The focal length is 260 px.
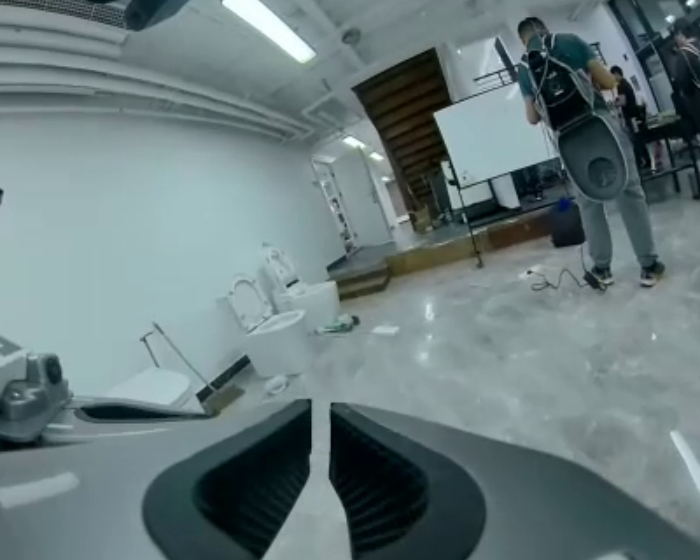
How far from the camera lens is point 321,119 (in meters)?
3.684

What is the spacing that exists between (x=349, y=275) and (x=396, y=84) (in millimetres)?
2870

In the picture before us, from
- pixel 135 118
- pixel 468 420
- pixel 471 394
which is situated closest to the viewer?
pixel 468 420

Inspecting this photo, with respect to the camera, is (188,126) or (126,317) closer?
(126,317)

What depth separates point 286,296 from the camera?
2.479 m

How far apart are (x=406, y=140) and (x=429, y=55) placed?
1538 millimetres

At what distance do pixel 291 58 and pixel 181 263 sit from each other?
249.1cm

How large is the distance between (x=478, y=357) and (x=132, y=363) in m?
2.147

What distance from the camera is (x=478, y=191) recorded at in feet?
12.013

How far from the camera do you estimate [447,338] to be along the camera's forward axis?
1605 millimetres

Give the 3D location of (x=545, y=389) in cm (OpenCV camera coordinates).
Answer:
(80.2, 44.4, 92.0)

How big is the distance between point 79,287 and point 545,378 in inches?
101.11

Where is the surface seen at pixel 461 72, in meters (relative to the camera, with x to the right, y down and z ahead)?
(1.482, -2.628, 2.750)

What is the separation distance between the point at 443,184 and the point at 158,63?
4.522 metres

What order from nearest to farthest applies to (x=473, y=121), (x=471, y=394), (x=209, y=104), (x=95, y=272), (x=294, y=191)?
(x=471, y=394) → (x=95, y=272) → (x=209, y=104) → (x=473, y=121) → (x=294, y=191)

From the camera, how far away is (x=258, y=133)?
10.858ft

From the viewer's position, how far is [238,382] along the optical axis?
1.983m

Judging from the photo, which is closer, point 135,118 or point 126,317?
point 126,317

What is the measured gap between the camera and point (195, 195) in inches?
86.02

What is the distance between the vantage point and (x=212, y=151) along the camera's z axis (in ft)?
8.166

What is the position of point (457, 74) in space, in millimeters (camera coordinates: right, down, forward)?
(1489, -2703, 2870)

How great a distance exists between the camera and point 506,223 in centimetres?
286.9

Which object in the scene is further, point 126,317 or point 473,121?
point 473,121
